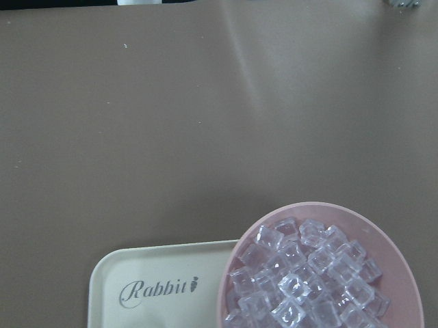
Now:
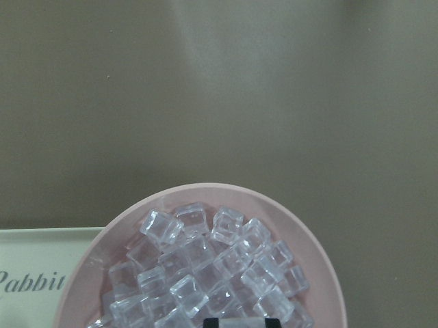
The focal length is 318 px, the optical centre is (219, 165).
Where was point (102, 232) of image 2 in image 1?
[237, 243]
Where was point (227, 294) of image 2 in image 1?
[319, 287]
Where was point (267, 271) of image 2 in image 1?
[348, 265]
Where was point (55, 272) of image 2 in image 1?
[178, 280]
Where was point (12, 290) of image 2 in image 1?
[149, 295]
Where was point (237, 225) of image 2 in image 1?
[320, 232]
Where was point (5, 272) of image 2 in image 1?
[141, 281]
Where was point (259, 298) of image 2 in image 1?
[344, 286]
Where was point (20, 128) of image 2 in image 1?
[136, 169]
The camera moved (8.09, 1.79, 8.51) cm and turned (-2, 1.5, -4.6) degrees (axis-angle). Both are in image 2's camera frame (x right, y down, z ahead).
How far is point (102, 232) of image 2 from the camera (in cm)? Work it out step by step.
Match in image 1: (237, 243)
Lens distortion: small
Corrected for the turn = (237, 243) rotated by (2, -1.5, 4.6) degrees = (223, 232)
Disparity in x = 223 - 102 = 121 px
Pixels from centre = 223 - 219 = 4 px
Depth = (focal length · move right - pixels from centre · move ahead) / disparity = (318 · 8.09 - 4 · 8.51) / 121 = (2572.62 - 34.04) / 121 = 2538.58 / 121 = 21.0 cm
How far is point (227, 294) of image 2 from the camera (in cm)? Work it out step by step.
Match in image 1: (319, 287)
Lens distortion: small
Corrected for the turn = (319, 287) rotated by (2, -1.5, 4.6) degrees = (299, 281)
Disparity in x = 299 - 227 = 72 px
Pixels from centre = 299 - 219 = 80 px
Depth = (focal length · move right - pixels from centre · move ahead) / disparity = (318 · 8.09 - 80 · 8.51) / 72 = (2572.62 - 680.8) / 72 = 1891.82 / 72 = 26.3 cm
